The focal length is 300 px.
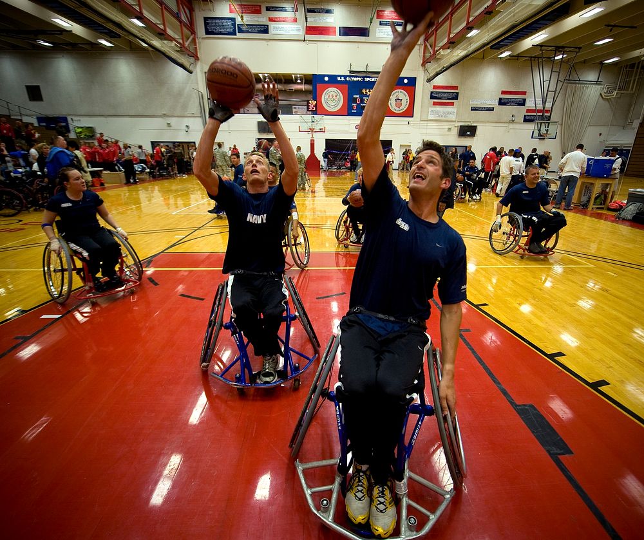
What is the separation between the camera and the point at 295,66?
62.6 ft

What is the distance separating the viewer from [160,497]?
166 cm

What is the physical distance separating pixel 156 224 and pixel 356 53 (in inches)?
709

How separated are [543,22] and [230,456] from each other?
17.0 meters

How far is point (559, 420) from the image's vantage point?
216cm

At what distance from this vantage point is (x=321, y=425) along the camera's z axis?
7.11 ft

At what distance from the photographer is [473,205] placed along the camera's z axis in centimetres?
1109

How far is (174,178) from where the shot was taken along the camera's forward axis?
747 inches

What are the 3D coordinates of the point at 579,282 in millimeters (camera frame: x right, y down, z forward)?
(3811, 181, 4512)

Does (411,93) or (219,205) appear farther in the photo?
(411,93)

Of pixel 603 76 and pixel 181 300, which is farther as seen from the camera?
pixel 603 76

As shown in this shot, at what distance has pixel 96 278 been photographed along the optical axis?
12.8 ft

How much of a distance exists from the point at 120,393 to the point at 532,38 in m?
21.1

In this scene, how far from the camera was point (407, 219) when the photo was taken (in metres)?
1.65

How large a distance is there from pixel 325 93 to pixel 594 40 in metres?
14.2

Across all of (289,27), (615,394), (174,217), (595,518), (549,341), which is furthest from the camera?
(289,27)

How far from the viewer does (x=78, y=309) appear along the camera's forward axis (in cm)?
363

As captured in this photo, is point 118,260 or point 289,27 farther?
point 289,27

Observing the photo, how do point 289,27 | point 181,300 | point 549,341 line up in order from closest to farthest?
point 549,341, point 181,300, point 289,27

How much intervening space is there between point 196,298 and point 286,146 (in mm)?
2495

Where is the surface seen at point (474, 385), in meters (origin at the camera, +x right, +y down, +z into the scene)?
(1.24, 0.94, 2.48)

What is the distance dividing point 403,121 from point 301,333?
68.4ft

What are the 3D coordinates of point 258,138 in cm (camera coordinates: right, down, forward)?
(-431, -897, 2070)
